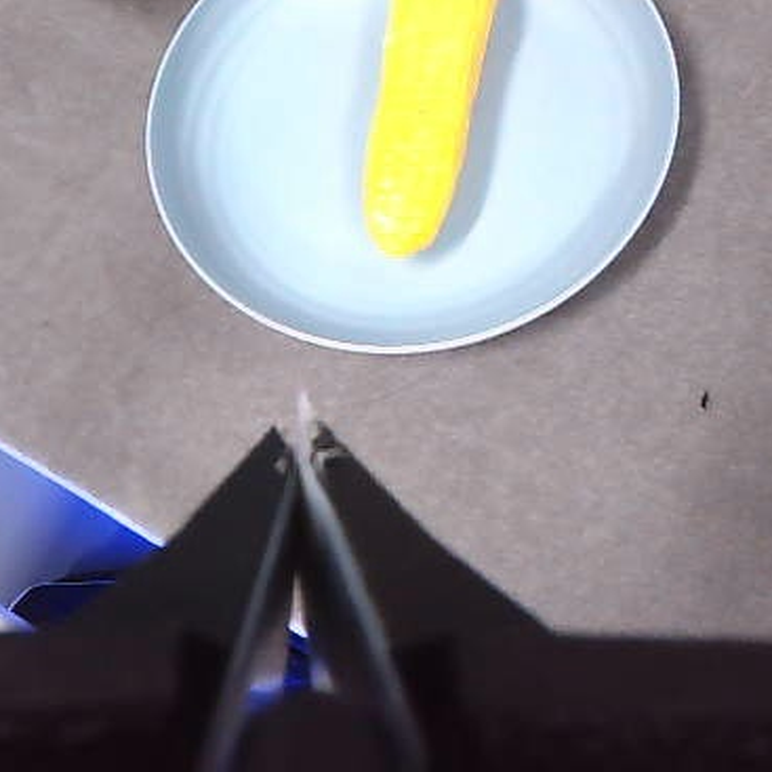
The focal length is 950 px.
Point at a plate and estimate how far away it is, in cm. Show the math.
Location: (240, 120)
Edge pixels: (148, 155), (678, 89)
Size in pixels = sqrt((678 - 148)^2 + (155 - 89)^2) = 534 px
Actual size ≈ 19.9 cm
Depth = focal length * actual size / size in pixels = 950 * 19.9 / 534 = 35.4 cm
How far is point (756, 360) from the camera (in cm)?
31.9
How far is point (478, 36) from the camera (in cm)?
35.4
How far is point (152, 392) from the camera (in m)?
0.36
